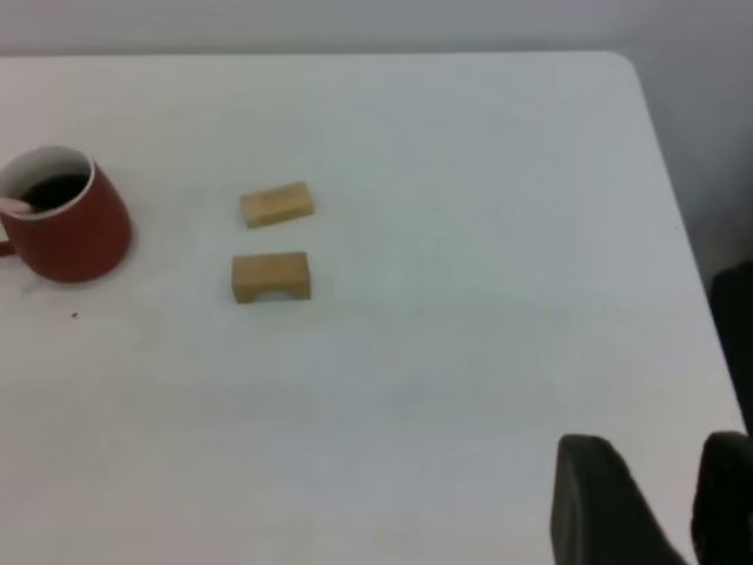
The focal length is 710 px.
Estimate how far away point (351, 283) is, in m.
0.602
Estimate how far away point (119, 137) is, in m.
0.700
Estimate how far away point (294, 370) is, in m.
0.554
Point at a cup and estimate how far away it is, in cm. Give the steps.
Pixel: (71, 230)
Edges: (30, 150), (95, 278)
Span in pixels = sqrt((95 - 30)^2 + (278 - 150)^2) = 144 px
Physical span ≈ 11.2 cm
Distance = focal length * physical span / span in pixels = 710 * 11.2 / 144 = 55.2 cm
